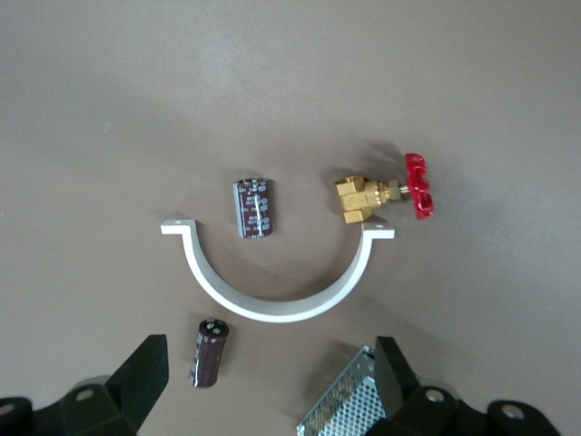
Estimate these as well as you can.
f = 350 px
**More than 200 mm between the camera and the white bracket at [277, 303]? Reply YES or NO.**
YES

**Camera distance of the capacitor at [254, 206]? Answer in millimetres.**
about 286 mm

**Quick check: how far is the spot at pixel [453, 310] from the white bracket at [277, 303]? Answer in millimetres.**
about 167 mm

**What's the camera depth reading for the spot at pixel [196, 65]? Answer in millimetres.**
about 285 mm

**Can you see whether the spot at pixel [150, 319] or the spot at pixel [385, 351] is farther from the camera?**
the spot at pixel [150, 319]

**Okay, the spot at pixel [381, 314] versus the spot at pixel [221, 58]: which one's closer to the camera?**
the spot at pixel [221, 58]

